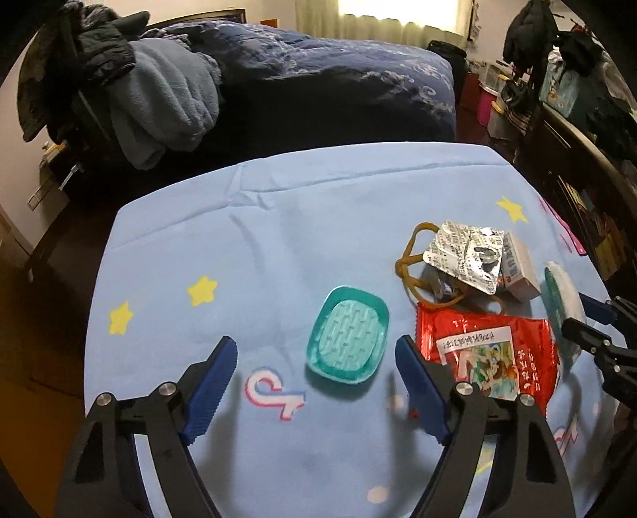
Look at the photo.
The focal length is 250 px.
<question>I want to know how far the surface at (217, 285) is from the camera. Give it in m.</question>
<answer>0.160 m, roughly.</answer>
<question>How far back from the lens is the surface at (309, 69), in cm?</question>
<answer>Roughly 45.1 cm from the viewpoint.</answer>
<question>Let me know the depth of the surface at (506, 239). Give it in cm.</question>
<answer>15.1 cm, roughly.</answer>
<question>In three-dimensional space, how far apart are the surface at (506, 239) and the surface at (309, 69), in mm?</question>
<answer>Just about 589 mm.</answer>
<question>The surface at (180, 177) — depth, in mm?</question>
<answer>Approximately 559 mm.</answer>
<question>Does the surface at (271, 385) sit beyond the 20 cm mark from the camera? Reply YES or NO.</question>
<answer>NO</answer>
